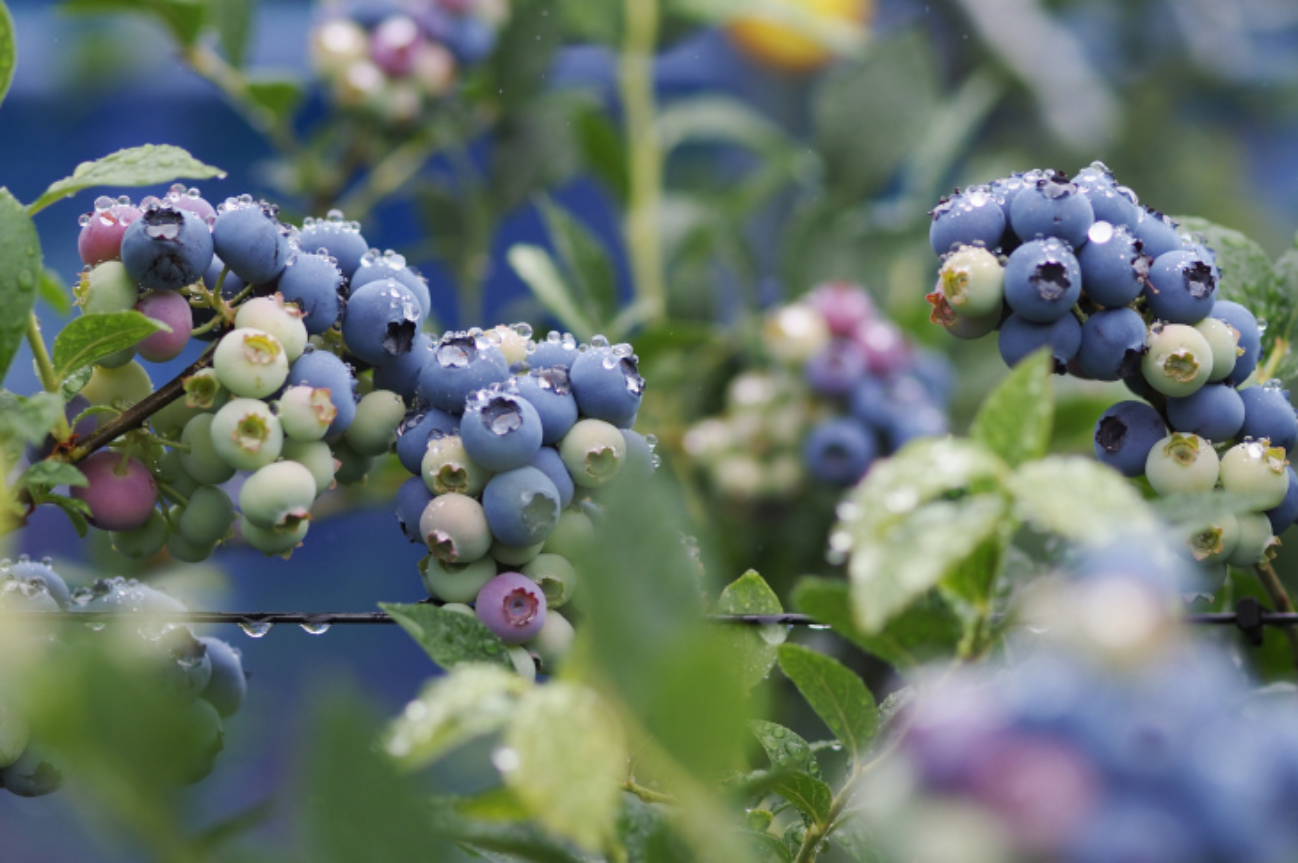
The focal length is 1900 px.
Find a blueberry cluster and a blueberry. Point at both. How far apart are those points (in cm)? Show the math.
Blueberry cluster: at (516, 470), depth ≈ 32.6 cm
Blueberry: at (166, 250), depth ≈ 32.3 cm
Offset across the image ≈ 7.0 cm
Depth offset = 32.6 - 32.3 = 0.3 cm
Straight-line distance = √(offset across the image² + depth offset²) = √(7.0² + 0.3²) = 7.0 cm
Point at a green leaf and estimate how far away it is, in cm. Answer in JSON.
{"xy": [128, 171], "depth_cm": 33.0}
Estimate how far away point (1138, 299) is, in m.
0.342
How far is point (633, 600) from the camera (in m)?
0.243
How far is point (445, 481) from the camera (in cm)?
33.0
